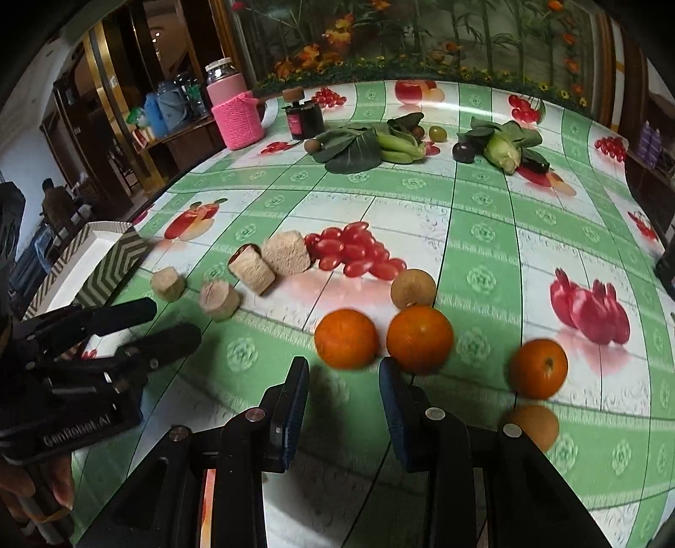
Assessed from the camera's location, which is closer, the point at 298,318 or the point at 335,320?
the point at 335,320

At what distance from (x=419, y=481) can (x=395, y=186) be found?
0.23 metres

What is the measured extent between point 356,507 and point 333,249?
0.533 feet

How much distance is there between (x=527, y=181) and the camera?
0.715ft

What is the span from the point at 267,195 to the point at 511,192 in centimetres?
25.9

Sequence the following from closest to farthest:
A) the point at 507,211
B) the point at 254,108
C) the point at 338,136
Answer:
the point at 507,211 < the point at 338,136 < the point at 254,108

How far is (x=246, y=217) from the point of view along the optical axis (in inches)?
9.32

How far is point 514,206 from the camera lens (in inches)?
7.57

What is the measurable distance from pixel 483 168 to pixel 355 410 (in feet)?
0.94

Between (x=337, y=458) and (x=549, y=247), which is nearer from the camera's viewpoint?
(x=337, y=458)

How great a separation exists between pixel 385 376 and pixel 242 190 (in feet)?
0.91

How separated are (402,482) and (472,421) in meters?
0.04

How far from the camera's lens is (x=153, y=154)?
1.38 m

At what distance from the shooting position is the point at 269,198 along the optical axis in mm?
251

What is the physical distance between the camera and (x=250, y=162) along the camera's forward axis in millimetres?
337

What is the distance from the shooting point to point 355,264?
17.5cm

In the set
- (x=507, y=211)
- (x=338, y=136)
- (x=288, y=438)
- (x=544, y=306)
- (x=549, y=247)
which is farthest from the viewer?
(x=338, y=136)

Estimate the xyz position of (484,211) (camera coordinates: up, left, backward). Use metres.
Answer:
(0.077, -0.125, -0.192)

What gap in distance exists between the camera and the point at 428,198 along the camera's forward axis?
0.21 meters

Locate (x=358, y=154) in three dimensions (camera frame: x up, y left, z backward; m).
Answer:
(0.160, -0.021, -0.253)

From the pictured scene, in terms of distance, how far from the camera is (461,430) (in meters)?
0.07

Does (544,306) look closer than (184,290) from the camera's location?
Yes

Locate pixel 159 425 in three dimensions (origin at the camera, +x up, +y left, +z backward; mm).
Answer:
(-79, 113, -121)
